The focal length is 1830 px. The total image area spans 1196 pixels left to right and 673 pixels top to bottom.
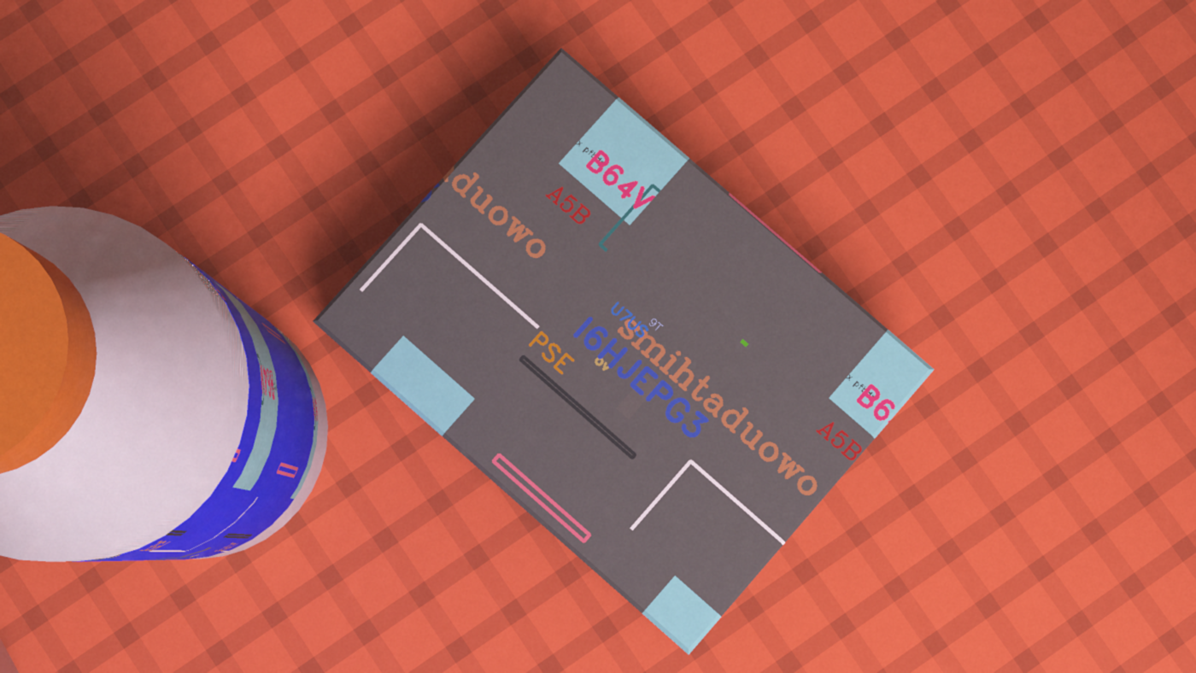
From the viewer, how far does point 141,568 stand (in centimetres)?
36.2

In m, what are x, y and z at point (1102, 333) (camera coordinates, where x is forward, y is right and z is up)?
(0.371, 0.102, 0.001)

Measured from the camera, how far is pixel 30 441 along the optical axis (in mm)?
217

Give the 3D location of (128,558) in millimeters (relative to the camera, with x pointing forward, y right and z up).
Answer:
(286, -74, -35)

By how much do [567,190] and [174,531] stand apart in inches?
4.19

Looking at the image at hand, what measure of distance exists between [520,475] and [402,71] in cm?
9.2

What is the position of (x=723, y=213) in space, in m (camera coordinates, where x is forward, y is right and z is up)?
(0.344, 0.024, 0.023)

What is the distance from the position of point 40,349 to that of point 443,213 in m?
0.14

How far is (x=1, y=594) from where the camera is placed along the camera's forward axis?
36.1 cm

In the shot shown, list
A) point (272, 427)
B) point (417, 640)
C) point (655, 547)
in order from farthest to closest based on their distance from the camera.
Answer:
point (417, 640) → point (655, 547) → point (272, 427)

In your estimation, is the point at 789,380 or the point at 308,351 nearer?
the point at 789,380

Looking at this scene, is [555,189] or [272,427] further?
[555,189]

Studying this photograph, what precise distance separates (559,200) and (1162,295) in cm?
12.7

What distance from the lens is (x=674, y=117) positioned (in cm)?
37.5

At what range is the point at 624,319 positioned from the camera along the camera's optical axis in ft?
1.12

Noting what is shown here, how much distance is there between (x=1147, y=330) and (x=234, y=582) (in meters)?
0.19

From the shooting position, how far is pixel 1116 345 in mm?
370

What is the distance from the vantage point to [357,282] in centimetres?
34.1

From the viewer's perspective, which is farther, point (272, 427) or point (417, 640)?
point (417, 640)

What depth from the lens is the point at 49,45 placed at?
0.37 metres

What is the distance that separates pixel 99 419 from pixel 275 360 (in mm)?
74

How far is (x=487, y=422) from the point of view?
339 millimetres

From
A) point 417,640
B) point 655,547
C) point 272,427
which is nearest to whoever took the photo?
point 272,427
